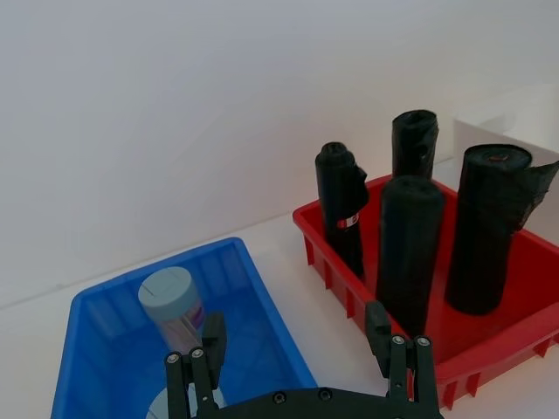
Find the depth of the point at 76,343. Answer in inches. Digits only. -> 11
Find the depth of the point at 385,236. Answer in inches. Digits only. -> 10
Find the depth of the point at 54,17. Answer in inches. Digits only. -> 13
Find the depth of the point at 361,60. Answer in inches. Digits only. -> 18
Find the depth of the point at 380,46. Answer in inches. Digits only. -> 18
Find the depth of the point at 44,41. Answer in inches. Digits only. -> 13
